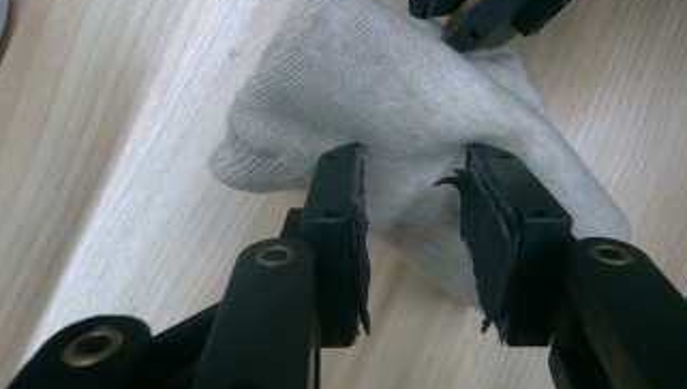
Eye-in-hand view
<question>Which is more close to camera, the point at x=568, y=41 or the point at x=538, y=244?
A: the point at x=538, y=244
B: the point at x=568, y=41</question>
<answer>A</answer>
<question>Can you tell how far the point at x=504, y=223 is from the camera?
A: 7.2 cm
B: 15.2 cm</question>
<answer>A</answer>
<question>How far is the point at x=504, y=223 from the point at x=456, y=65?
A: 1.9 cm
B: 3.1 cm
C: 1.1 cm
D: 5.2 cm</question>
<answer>B</answer>
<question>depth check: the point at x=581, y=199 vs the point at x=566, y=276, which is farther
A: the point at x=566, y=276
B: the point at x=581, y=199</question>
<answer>B</answer>
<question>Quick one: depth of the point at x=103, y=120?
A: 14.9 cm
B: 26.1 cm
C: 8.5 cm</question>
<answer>A</answer>
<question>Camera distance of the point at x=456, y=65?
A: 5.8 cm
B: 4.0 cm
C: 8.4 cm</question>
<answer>C</answer>
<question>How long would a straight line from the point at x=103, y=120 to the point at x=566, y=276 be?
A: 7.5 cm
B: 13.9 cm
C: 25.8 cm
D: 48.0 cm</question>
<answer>B</answer>
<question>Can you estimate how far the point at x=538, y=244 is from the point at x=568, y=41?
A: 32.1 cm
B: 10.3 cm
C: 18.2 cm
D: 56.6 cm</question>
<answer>B</answer>
